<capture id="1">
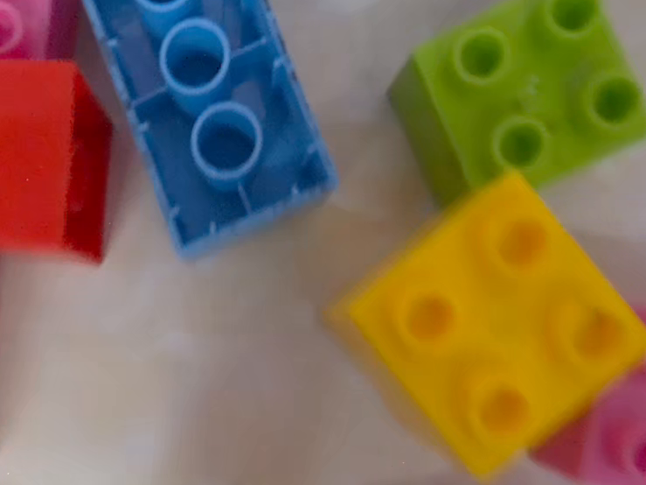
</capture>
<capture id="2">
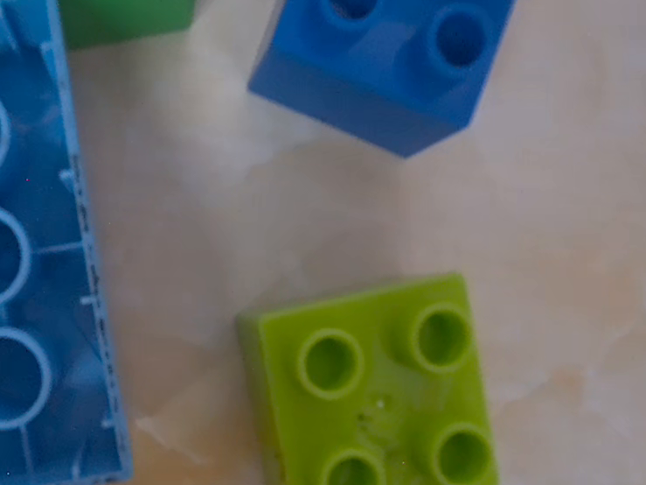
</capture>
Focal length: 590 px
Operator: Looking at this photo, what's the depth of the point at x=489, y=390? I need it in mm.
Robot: 118 mm or so.
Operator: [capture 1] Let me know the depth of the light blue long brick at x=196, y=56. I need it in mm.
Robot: 118 mm or so.
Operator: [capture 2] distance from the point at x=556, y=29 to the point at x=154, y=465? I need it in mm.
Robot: It's about 103 mm.
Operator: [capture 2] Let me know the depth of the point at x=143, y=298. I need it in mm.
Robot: I'd estimate 99 mm.
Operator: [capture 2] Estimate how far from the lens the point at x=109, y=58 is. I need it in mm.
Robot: Roughly 100 mm.
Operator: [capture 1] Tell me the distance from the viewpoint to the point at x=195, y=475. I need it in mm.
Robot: Somewhere near 126 mm.
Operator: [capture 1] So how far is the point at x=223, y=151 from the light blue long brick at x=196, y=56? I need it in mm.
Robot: Looks like 18 mm.
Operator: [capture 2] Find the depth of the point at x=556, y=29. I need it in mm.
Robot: Depth: 127 mm.
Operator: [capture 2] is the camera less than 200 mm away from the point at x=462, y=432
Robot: Yes
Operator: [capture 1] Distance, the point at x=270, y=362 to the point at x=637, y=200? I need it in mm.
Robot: Roughly 81 mm.
